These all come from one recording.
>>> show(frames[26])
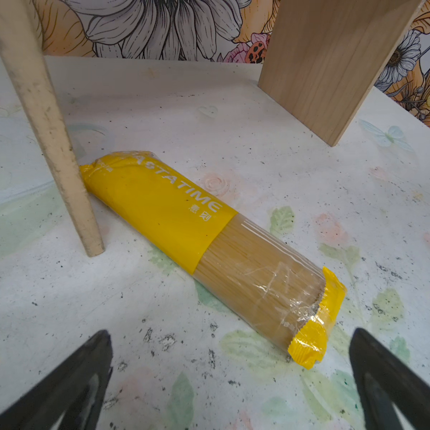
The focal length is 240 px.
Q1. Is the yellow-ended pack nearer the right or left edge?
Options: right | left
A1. right

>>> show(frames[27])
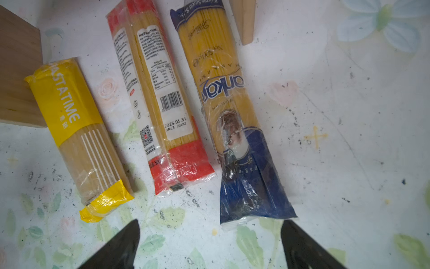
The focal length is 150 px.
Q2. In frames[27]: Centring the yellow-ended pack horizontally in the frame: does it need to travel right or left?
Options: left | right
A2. right

